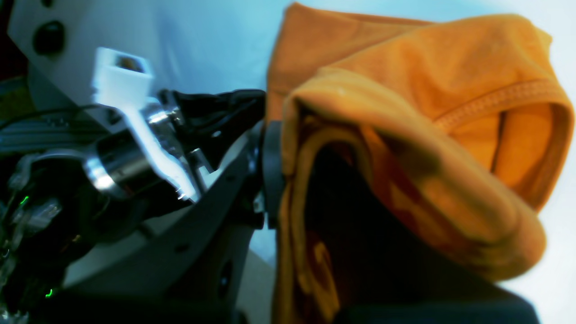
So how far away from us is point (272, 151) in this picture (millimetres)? I'd estimate 95 millimetres.
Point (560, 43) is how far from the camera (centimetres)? I'd estimate 15.8 centimetres.
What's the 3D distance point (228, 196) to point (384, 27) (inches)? Somewhere around 7.5 inches.
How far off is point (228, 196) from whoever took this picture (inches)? It's roughly 3.0 inches from the lens.
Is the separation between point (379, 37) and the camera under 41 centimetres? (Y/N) Y.
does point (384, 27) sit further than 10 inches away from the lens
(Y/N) N.
